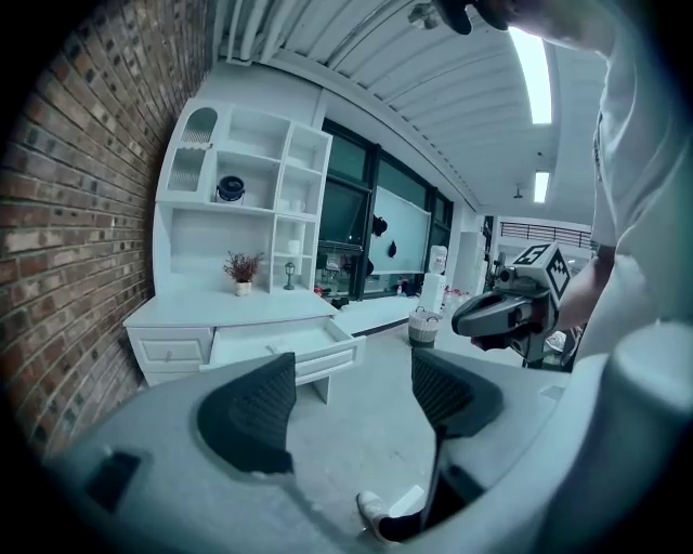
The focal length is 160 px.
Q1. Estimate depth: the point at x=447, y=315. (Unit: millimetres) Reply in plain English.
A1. In this image, the depth of the point at x=447, y=315 is roughly 2912 mm.

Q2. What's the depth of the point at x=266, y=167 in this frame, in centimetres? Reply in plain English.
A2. Along the camera's viewing axis, the point at x=266, y=167 is 88.8 cm out.

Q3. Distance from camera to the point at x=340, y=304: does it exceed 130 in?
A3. No

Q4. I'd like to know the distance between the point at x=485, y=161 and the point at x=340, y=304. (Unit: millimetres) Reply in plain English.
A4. From the point at x=485, y=161 to the point at x=340, y=304 it is 3214 mm.

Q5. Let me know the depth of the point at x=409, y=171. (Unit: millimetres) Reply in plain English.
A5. The point at x=409, y=171 lies at roughly 2425 mm from the camera.

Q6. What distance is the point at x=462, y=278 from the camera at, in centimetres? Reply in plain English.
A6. From where the picture was taken, the point at x=462, y=278 is about 327.5 cm away.

